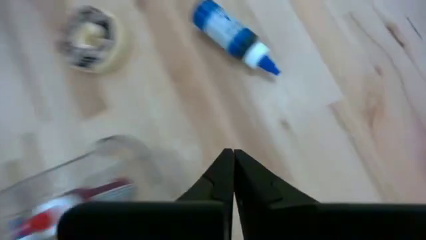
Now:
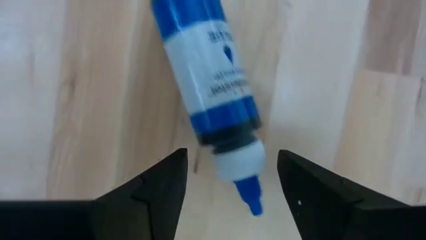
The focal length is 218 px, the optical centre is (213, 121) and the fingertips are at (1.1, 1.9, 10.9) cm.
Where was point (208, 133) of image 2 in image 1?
[237, 47]
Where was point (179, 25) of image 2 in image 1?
[204, 18]
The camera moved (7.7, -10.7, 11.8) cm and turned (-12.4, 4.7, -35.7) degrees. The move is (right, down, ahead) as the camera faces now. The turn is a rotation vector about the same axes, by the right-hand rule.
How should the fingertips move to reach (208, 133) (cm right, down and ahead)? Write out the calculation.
In image 1: (237, 47)
Lens distortion: small
Corrected for the turn = (237, 47) rotated by (12.4, -4.7, 35.7) degrees = (278, 20)
Shift in y = 20 - 133 = -113 px
Pixels from centre = 20 - 121 = -101 px
Depth = (focal length · move down - pixels from centre · move ahead) / shift = (218 · (-10.7) - (-101) · 11.8) / (-113) = (-2332.6 - (-1191.8)) / (-113) = -1140.8 / (-113) = 10.1 cm
Right of the camera = (x - centre x) · depth / focal length = (208 - 213) · 10.1 / 218 = -0.2 cm
Down from the camera = (y - centre y) · depth / focal length = (133 - 121) · 10.1 / 218 = 0.6 cm
From the fingertips = (right, down, depth) - fingertips = (-0.2, 0.6, 10.1) - (1.1, 1.9, 10.9) = (-1.3, -1.3, -0.8) cm
Between the fingers? maybe
